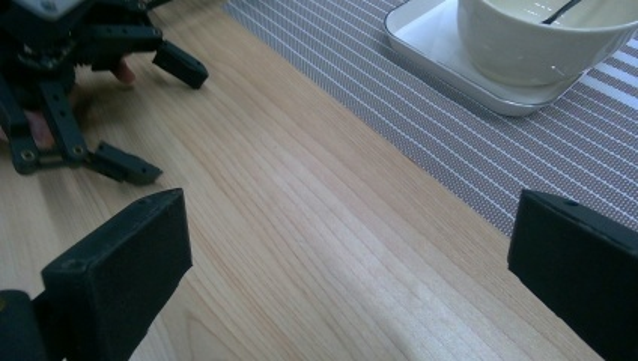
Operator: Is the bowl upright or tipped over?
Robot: Upright
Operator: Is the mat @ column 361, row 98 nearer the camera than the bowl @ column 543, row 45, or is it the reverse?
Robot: bowl
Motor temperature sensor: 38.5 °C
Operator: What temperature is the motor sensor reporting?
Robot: The motor temperature sensor reads 38.5 °C.
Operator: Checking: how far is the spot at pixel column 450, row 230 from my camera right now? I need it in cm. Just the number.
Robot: 19.6
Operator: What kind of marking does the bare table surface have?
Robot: It has a light wood grain with fine lines running along it.
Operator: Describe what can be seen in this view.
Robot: A wooden table has a striped woven mat across its upper right part, with a white bowl on a pale tray sitting on it. Two dark gripper jaws reach in from the lower left and right edges. Another dark mechanical gripper is at the upper left.
